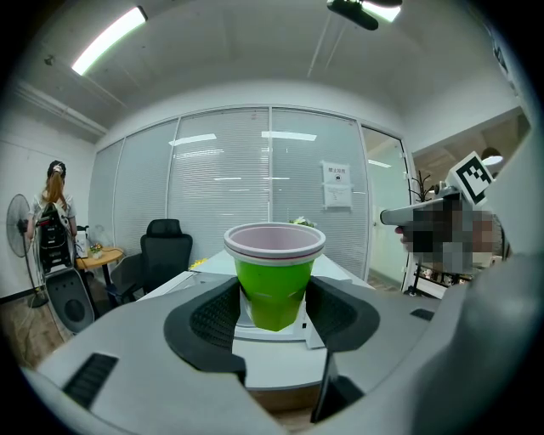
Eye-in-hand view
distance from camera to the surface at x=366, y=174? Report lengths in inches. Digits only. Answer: 51.4
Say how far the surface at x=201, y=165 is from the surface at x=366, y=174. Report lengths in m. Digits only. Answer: 1.908
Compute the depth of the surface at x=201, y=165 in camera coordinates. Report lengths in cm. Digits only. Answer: 122.8
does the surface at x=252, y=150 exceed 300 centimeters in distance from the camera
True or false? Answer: false
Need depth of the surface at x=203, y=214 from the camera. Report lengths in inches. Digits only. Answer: 48.1
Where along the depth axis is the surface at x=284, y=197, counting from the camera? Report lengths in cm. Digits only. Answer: 125.9
